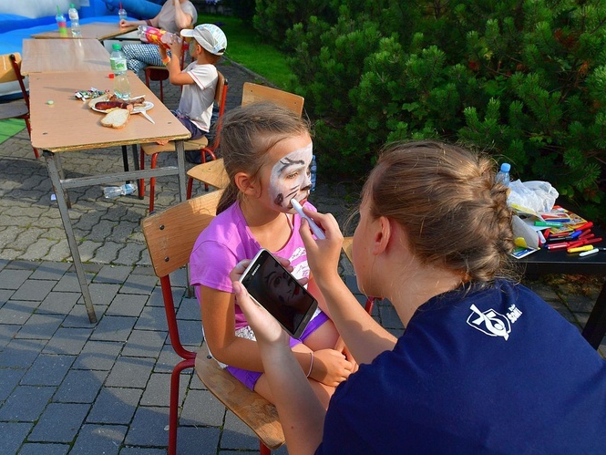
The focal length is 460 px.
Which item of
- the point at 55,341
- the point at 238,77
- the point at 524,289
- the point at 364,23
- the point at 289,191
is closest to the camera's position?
the point at 524,289

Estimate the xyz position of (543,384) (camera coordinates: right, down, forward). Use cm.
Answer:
(44, 29, 85)

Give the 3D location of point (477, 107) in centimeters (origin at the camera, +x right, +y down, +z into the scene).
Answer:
(119, -82, 313)

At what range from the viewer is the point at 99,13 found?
8.98 m

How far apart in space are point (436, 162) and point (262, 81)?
7.19 metres

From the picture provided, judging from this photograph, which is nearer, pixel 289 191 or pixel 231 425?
pixel 289 191

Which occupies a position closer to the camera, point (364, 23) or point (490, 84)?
point (490, 84)

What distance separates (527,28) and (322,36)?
1.86 meters

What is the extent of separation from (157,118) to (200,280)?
191 centimetres

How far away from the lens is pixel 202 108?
3978mm

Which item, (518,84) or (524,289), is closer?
(524,289)

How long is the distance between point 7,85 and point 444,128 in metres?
5.38

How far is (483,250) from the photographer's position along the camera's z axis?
105cm

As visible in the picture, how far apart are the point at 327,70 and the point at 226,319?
2897 mm

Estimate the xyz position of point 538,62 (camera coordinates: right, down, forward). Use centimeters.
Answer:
(137, -96, 267)

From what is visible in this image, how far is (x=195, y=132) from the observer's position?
3950mm

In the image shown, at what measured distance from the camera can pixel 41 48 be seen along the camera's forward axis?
478cm

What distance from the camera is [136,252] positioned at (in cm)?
348

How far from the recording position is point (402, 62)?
3.22 metres

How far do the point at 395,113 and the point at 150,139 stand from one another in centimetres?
183

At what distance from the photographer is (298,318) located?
60.1 inches

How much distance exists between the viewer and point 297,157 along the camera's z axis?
168 centimetres

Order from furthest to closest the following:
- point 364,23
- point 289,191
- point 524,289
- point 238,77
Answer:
point 238,77
point 364,23
point 289,191
point 524,289
